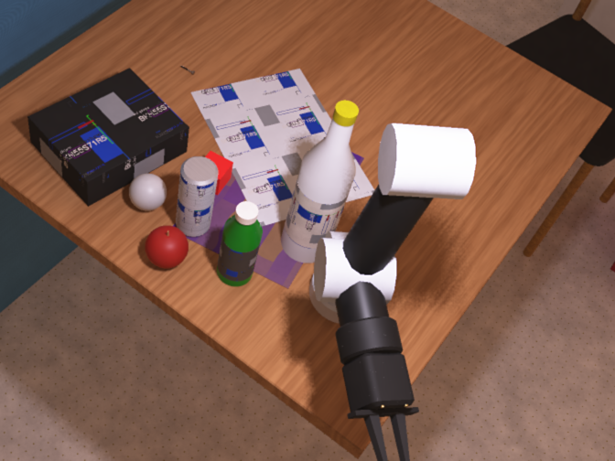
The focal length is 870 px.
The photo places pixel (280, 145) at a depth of 144 cm.
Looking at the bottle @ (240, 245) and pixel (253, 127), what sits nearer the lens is the bottle @ (240, 245).
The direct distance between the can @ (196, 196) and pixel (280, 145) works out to 27 cm.
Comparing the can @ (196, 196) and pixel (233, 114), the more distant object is pixel (233, 114).
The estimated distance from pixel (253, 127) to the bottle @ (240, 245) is 33 cm.
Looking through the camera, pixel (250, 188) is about 138 cm away.
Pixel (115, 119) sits 133 cm from the camera.
